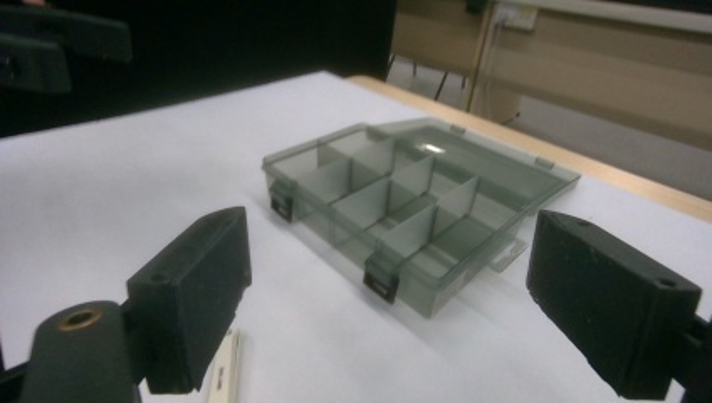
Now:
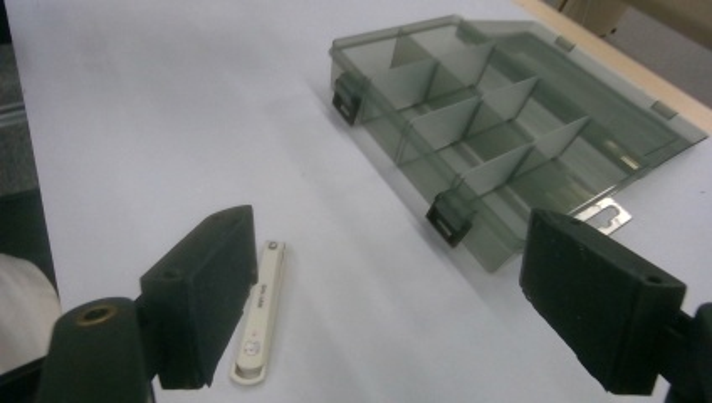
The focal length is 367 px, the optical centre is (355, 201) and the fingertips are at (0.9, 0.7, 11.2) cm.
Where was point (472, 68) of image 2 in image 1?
[382, 159]
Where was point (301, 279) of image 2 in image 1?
[257, 359]
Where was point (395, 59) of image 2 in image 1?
[319, 164]
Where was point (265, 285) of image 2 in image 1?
[223, 367]
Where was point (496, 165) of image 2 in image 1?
[410, 226]
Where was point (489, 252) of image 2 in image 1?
[422, 300]
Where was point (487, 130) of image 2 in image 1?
[406, 204]
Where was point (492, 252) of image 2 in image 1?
[425, 300]
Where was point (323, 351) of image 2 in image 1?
out of view
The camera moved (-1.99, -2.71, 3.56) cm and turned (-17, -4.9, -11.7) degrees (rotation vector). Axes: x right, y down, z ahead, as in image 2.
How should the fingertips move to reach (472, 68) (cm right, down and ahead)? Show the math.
In image 1: (382, 159)
Lens distortion: small
Corrected for the turn = (382, 159) rotated by (17, 4.9, 11.7) degrees = (438, 51)
Shift in x = 438 - 472 = -34 px
Pixels from centre = 438 - 355 = 83 px
Depth = (focal length * move right - pixels from centre * move ahead) / shift = (367 * (-1.99) - 83 * 3.56) / (-34) = (-730.33 - 295.48) / (-34) = -1025.81 / (-34) = 30.2 cm
Right of the camera: about 9.8 cm
Down from the camera: about -11.1 cm
Offset = (right, down, depth) - fingertips = (9.8, -11.1, 30.2) - (0.9, 0.7, 11.2) = (8.9, -11.8, 19.0) cm
Would closing now pinch that exact spot? no
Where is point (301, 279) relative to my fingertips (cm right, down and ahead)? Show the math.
In image 1: (257, 359)
Lens distortion: small
Corrected for the turn = (257, 359) rotated by (17, 4.9, 11.7) degrees = (279, 223)
Shift in y = 223 - 279 = -56 px
Pixels from centre = 223 - 201 = 22 px
Depth = (focal length * move down - pixels from centre * move ahead) / shift = (367 * (-2.71) - 22 * 3.56) / (-56) = (-994.57 - 78.32) / (-56) = -1072.89 / (-56) = 19.2 cm
Right of the camera = (x - centre x) * depth / focal length = (301 - 355) * 19.2 / 367 = -2.8 cm
Down from the camera = (y - centre y) * depth / focal length = (279 - 201) * 19.2 / 367 = 4.1 cm
Offset = (right, down, depth) - fingertips = (-2.8, 4.1, 19.2) - (0.9, 0.7, 11.2) = (-3.7, 3.4, 8.0) cm
Would closing now pinch that exact spot? no
